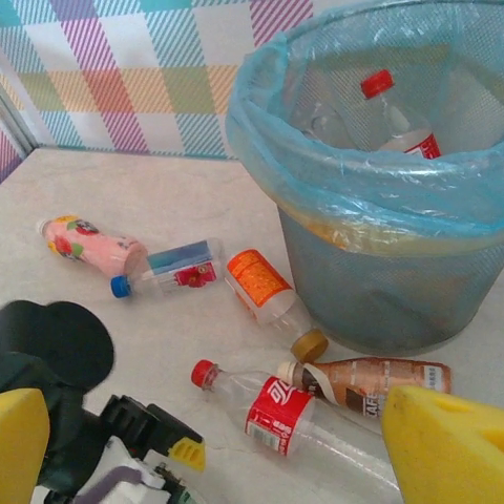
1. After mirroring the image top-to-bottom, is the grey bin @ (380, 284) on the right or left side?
right
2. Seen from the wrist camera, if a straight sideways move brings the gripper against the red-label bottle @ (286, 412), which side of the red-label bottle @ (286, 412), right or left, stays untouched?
right
